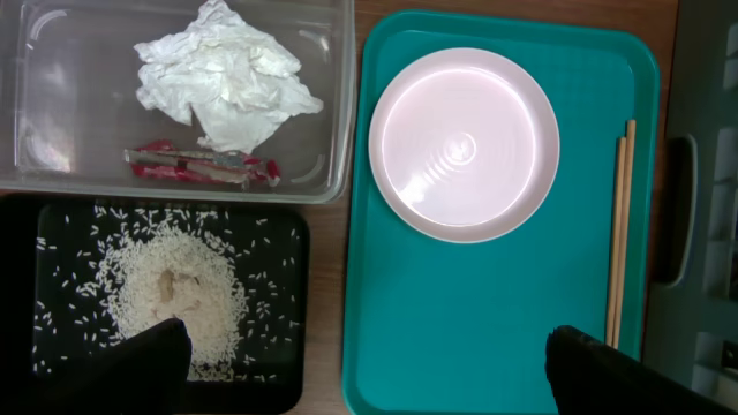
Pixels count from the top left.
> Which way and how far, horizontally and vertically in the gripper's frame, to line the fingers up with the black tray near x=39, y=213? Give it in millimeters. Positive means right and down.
(-310, 85)
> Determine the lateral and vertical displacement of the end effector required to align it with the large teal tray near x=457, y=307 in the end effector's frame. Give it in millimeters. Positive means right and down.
(89, 186)
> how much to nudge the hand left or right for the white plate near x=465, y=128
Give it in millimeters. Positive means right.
96
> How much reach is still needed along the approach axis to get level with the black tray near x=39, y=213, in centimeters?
23.9
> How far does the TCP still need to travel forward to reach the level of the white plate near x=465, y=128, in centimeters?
30.4
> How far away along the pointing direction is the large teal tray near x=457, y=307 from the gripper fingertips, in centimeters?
22.9
